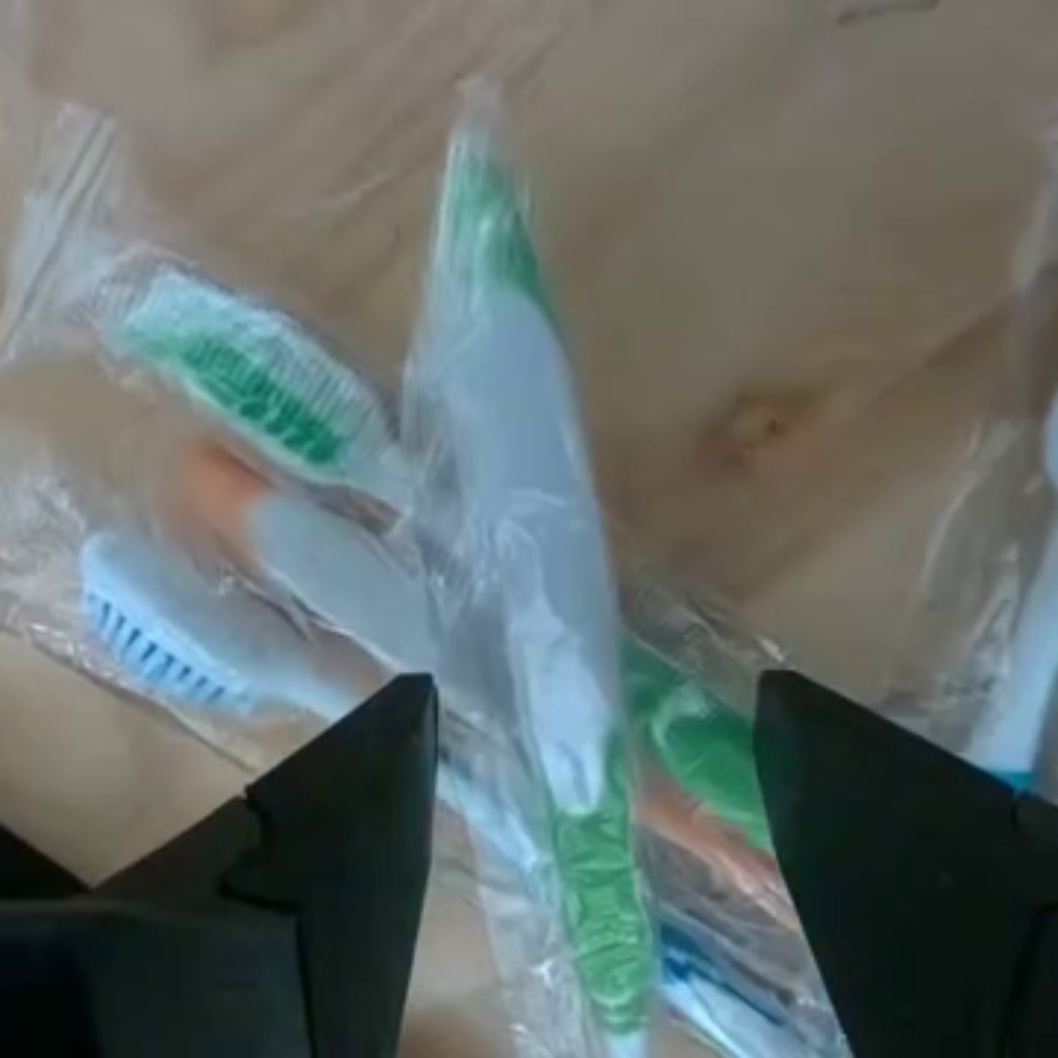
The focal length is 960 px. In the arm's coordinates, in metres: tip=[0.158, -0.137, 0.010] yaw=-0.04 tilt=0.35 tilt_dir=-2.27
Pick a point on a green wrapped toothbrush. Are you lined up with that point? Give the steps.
Green wrapped toothbrush: at (539, 648)
Spot straight below the gripper: (599, 656)
Gap right in the picture ≈ -0.007 m
Gap up in the picture ≈ 0.001 m
Picture right, in the arm's axes = (cos(yaw), sin(yaw)) = (cos(-0.04), sin(-0.04)) = (0.999, -0.040)
Picture up, in the arm's axes = (-sin(yaw), cos(yaw)) = (0.040, 0.999)
Move = gap right · picture right + gap up · picture up = -0.007 · (0.999, -0.040) + 0.001 · (0.040, 0.999) = (-0.007, 0.001) m
Goal = tip + move = (0.158, -0.137) + (-0.007, 0.001) = (0.151, -0.136) m
Length of the move = √((-0.007)² + 0.001²) = 0.007 m
Lined up (within 0.02 m)? 0.007 < 0.02, so yes
